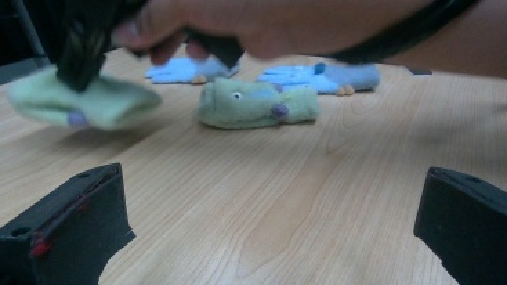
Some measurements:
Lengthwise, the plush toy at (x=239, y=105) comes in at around 0.11 meters.
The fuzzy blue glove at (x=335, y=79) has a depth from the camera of 0.33 meters.
